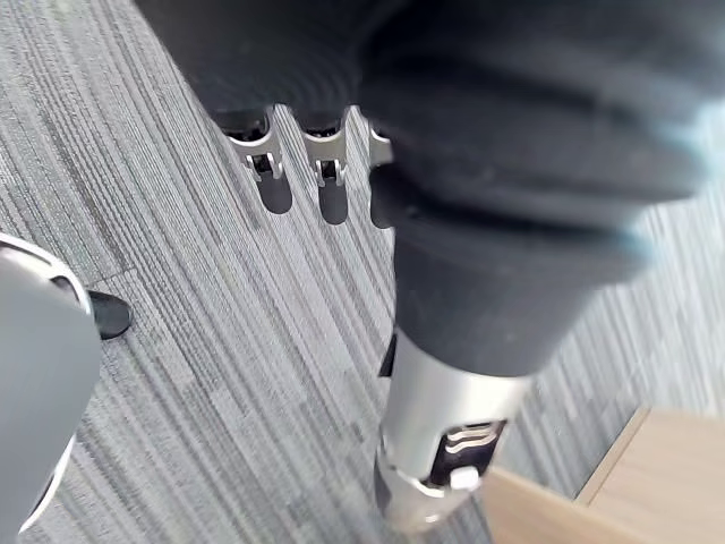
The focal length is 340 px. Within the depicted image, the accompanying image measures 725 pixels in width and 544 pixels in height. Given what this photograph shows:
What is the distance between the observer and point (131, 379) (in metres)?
0.49

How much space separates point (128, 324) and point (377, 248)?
44.7cm

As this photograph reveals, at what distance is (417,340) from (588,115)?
0.04 metres

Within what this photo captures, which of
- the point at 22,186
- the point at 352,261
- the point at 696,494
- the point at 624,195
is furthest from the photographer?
the point at 696,494

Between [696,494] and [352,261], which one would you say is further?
[696,494]

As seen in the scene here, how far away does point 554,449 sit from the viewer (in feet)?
3.25

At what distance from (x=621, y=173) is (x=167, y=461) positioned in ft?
2.07

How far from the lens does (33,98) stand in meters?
0.45

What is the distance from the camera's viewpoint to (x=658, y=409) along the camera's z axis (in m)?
1.15

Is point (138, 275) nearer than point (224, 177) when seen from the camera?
Yes

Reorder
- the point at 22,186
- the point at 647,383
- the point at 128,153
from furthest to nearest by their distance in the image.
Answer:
1. the point at 647,383
2. the point at 128,153
3. the point at 22,186

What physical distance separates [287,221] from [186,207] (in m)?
0.16

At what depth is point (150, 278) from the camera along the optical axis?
19.95 inches

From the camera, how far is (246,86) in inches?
3.08

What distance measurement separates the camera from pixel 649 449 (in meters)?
1.03

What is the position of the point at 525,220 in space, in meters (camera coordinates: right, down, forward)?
(0.023, -0.009, 0.051)

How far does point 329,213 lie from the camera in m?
0.19

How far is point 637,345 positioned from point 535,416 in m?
0.65

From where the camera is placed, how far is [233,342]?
22.15 inches

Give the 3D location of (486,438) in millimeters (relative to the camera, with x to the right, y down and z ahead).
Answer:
(23, 31, 70)

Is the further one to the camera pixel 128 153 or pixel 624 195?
pixel 128 153

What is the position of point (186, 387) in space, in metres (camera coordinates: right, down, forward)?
(-0.282, 0.158, 0.523)

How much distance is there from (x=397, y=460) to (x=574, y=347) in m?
1.18
